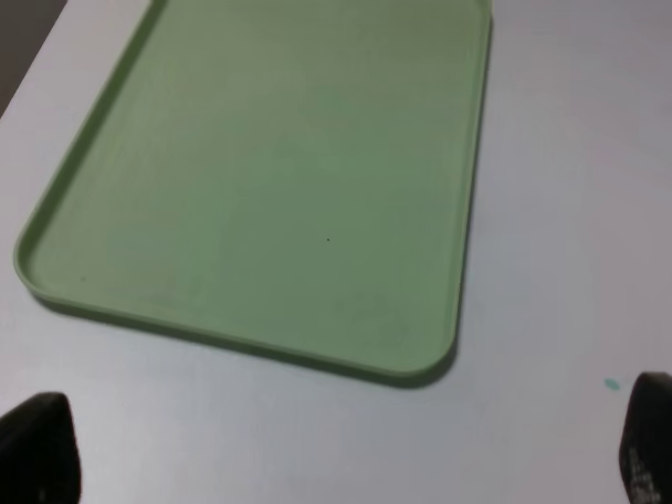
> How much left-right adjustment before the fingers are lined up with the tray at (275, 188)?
3.4 cm to the left
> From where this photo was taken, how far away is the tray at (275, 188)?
44.3 cm
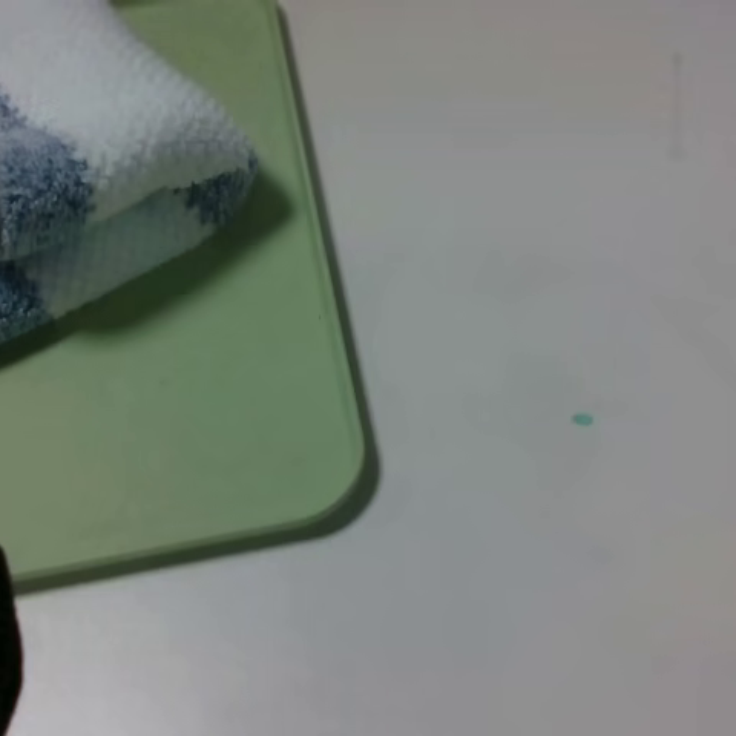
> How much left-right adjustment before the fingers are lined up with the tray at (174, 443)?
8.3 cm to the left
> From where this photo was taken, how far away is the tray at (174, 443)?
39.9 cm
